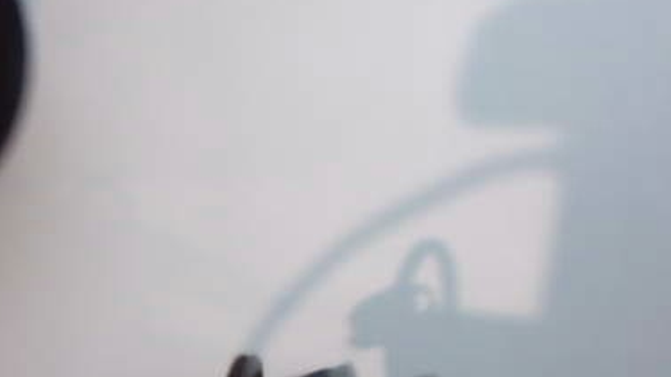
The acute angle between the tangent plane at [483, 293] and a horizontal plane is 0 degrees.
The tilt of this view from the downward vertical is 22 degrees.
